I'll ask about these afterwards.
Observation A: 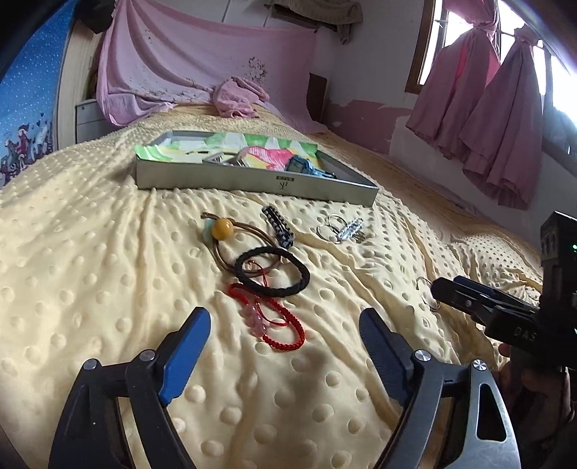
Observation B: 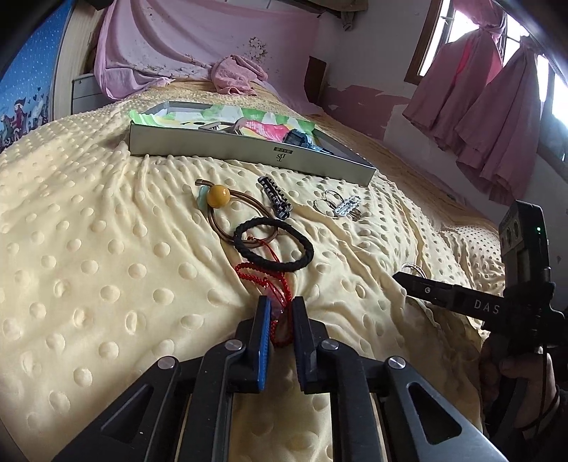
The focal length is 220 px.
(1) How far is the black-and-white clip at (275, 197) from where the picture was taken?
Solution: From the look of it, the black-and-white clip at (275, 197) is 20 centimeters from the camera.
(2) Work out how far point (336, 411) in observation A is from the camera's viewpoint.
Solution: Point (336, 411) in observation A sits 9 centimeters from the camera.
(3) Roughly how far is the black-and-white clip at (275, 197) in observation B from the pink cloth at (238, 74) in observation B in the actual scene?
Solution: The direct distance between the black-and-white clip at (275, 197) in observation B and the pink cloth at (238, 74) in observation B works out to 124 centimeters.
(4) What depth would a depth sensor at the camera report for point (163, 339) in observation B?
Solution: Point (163, 339) in observation B appears at a camera distance of 9 centimeters.
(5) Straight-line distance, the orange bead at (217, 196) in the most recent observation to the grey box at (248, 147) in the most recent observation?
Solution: Straight-line distance, the orange bead at (217, 196) in the most recent observation to the grey box at (248, 147) in the most recent observation: 10 centimeters.
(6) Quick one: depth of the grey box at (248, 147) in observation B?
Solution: From the lens, the grey box at (248, 147) in observation B is about 22 centimeters away.
